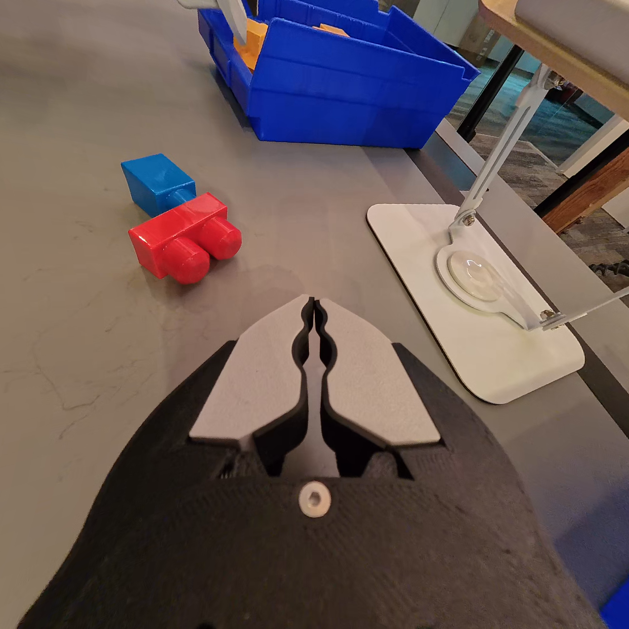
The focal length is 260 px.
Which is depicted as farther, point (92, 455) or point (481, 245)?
point (481, 245)

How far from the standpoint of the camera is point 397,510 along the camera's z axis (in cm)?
4.9

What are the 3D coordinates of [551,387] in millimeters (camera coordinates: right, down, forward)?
(206, 64, 230)

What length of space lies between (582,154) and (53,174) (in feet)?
14.553

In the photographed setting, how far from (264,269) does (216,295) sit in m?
0.044

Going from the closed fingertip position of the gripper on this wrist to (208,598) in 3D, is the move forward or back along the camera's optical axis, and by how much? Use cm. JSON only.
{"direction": "back", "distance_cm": 10.6}

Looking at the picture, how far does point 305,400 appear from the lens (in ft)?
0.248

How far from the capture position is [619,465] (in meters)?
0.207

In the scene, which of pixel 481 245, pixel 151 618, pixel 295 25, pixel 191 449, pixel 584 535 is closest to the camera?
pixel 151 618

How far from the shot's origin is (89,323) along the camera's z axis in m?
0.154

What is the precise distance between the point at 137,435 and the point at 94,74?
40.2 cm

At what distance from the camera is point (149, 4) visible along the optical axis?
16.07 inches

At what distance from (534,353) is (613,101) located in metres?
0.184

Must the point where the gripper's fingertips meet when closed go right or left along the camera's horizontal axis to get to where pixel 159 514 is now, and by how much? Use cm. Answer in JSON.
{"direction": "left", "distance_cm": 2.9}

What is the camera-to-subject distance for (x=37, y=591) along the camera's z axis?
10.1 centimetres

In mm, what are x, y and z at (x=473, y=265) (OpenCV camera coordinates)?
(164, -51, 272)

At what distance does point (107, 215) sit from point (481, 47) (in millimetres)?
7041

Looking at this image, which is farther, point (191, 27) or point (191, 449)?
point (191, 27)

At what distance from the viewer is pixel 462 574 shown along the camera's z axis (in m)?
0.042

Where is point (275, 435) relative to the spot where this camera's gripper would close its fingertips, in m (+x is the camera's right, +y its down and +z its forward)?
(-0.011, 0.038, -0.077)

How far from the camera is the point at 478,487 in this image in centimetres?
5.6

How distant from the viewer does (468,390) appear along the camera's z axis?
0.205 meters

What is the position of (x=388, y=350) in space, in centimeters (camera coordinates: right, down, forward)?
(2.6, 1.3, 9.3)

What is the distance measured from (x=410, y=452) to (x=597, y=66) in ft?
0.746

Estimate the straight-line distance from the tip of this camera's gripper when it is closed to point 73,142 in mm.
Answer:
258

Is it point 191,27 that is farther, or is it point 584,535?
point 191,27

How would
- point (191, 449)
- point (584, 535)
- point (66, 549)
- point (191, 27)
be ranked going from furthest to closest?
point (191, 27), point (584, 535), point (66, 549), point (191, 449)
